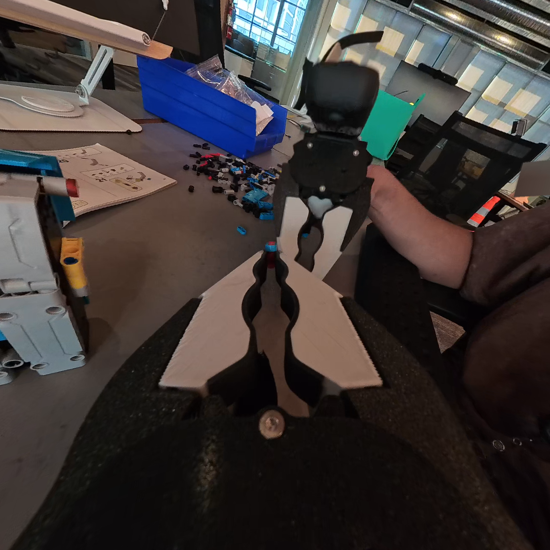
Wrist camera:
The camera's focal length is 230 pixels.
How far into the scene is the surface at (x=454, y=144), counting from the camera (inches)?
46.1

Depth estimate for the surface at (x=369, y=264), please. (in inches)
13.4

Between the surface at (x=236, y=51) and the surface at (x=274, y=64), which is further from where the shot was taken?
surface at (x=274, y=64)

